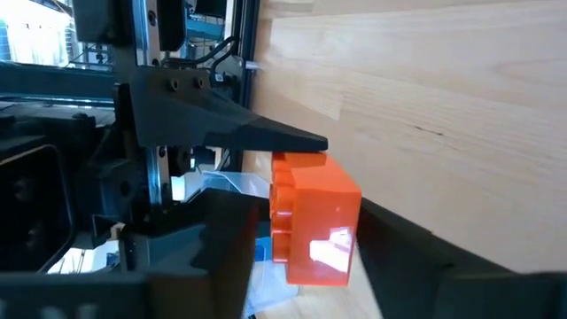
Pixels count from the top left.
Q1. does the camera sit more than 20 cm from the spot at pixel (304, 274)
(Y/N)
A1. N

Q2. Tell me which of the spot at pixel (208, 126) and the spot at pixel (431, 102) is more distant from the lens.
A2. The spot at pixel (431, 102)

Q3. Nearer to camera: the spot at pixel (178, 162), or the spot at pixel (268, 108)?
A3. The spot at pixel (178, 162)

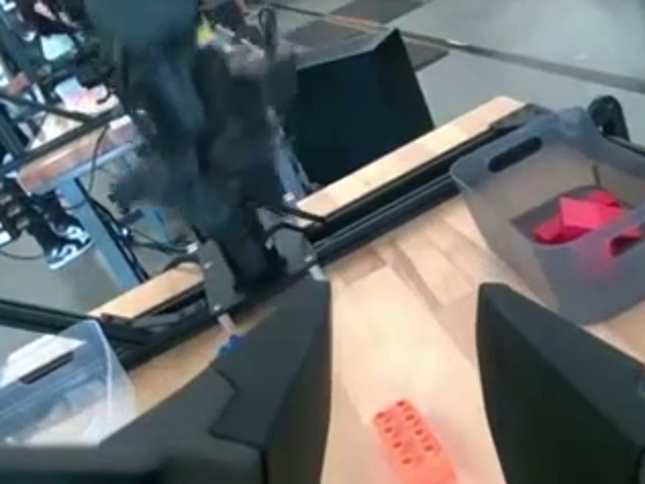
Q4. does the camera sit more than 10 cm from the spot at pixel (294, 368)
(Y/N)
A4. N

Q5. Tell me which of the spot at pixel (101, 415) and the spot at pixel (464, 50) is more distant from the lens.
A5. The spot at pixel (464, 50)

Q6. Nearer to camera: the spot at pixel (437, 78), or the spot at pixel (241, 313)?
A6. The spot at pixel (241, 313)

